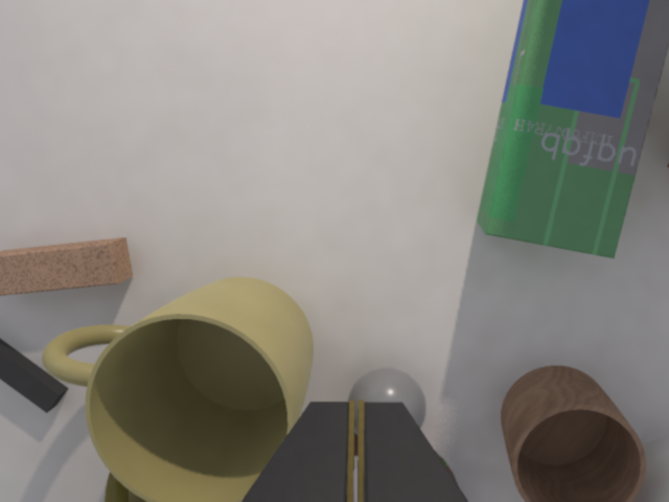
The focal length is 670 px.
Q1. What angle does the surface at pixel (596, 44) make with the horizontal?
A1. 0 degrees.

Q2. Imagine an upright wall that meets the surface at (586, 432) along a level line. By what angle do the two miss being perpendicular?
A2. 0 degrees.

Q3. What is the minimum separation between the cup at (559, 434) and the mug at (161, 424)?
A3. 9.7 cm.

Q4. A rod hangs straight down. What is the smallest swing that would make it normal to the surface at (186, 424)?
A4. 86 degrees.

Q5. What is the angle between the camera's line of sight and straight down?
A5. 13 degrees.

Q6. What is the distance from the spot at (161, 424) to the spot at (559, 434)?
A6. 20.2 cm.

